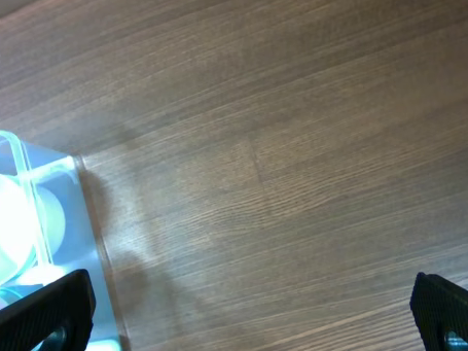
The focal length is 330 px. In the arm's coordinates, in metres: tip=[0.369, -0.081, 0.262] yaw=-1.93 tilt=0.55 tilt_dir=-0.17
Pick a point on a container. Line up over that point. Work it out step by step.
Container: pixel (15, 239)
Going straight down, the gripper lands at: (291, 225)
Error right in the picture ≈ -0.324 m
Error up in the picture ≈ -0.020 m
Picture right, in the arm's axes = (cos(yaw), sin(yaw)) = (cos(-1.93), sin(-1.93)) = (-0.352, -0.936)
Picture up, in the arm's axes = (-sin(yaw), cos(yaw)) = (0.936, -0.352)
Move = error right × picture right + error up × picture up = -0.324 × (-0.352, -0.936) + (-0.020) × (0.936, -0.352) = (0.095, 0.310) m
Target = tip + move = (0.369, -0.081) + (0.095, 0.310) = (0.464, 0.229) m
Length of the move = √(0.095² + 0.310²) = 0.324 m
Lined up to begin with (within 0.02 m)? 0.324 ≥ 0.02, so no
